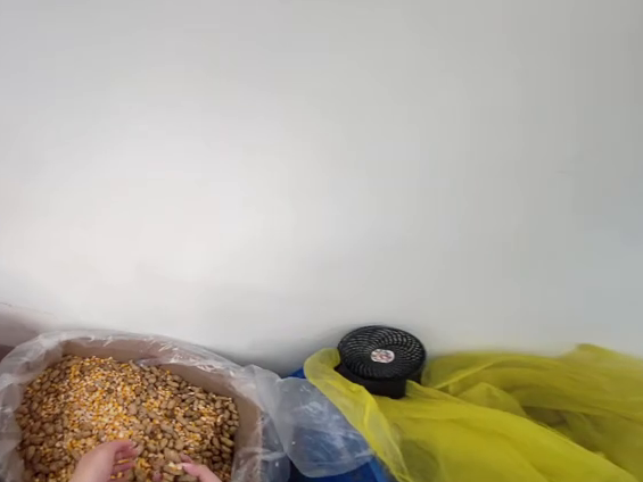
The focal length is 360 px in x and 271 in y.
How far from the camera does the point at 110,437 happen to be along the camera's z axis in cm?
45.3

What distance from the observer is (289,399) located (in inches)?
25.28

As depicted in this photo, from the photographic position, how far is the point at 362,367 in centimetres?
75.6

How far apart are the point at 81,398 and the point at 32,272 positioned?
33.7 centimetres

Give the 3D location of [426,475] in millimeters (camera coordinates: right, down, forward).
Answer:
(158, 469, 602)

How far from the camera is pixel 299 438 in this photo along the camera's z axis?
1.913 feet

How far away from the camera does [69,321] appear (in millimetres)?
583

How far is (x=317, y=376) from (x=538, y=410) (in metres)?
0.51

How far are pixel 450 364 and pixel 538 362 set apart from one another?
14.5cm

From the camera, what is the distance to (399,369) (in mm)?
775

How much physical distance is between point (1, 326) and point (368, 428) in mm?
716

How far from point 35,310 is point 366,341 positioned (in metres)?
0.66

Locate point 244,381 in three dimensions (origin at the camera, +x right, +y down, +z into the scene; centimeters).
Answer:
(-12.4, 35.7, 67.1)

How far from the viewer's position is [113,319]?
621mm

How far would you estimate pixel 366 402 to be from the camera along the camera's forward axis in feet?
2.02

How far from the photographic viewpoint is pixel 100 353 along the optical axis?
601 mm

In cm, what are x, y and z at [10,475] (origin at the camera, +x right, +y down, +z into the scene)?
(-35.4, 39.1, 28.5)
